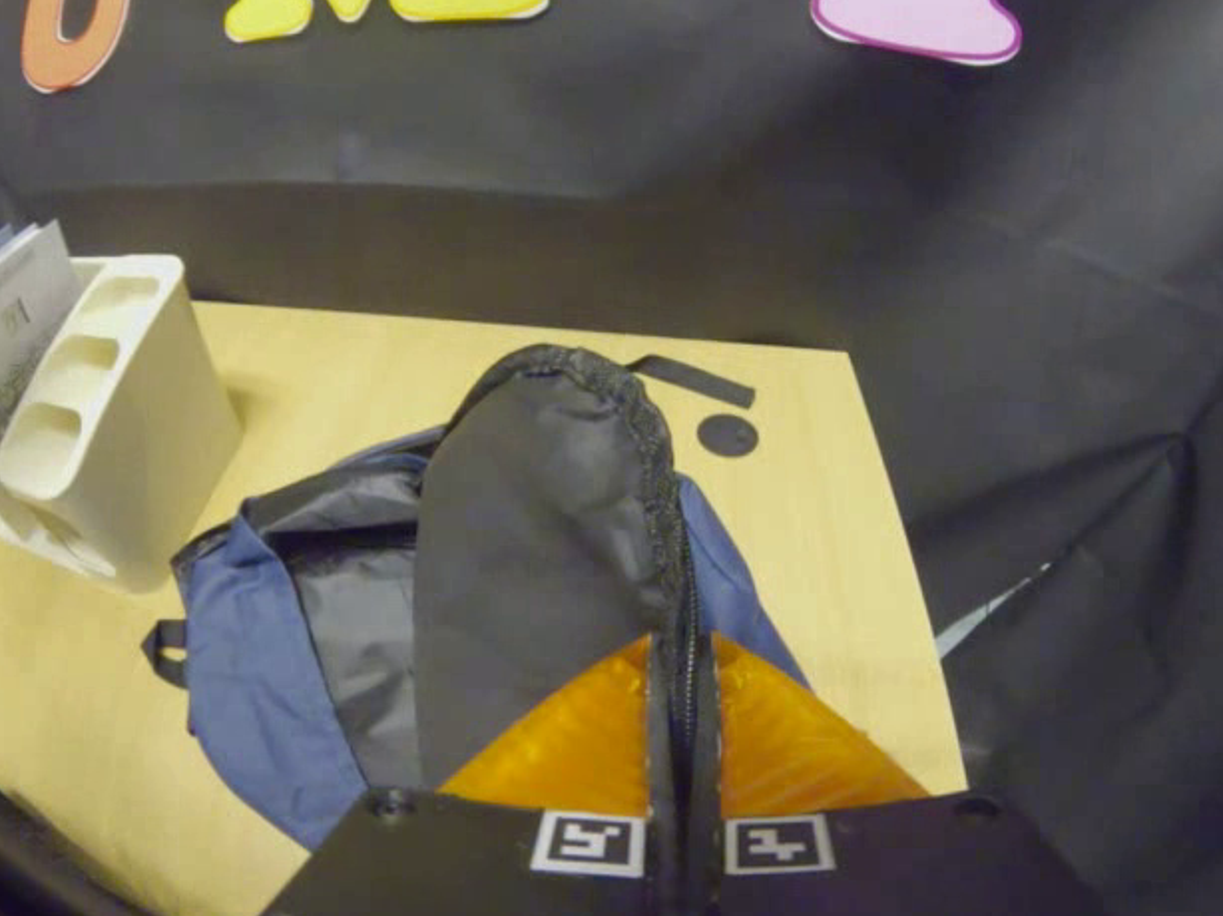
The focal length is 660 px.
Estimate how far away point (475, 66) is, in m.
0.48
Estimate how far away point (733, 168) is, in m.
0.53
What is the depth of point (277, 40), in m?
0.46
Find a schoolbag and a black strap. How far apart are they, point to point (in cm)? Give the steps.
Schoolbag: pixel (383, 686), depth ≈ 37.1 cm
Black strap: pixel (712, 381), depth ≈ 65.3 cm
Offset across the image ≈ 33.6 cm
Depth offset = 65.3 - 37.1 = 28.2 cm
Straight-line distance = √(offset across the image² + depth offset²) = √(33.6² + 28.2²) = 43.9 cm
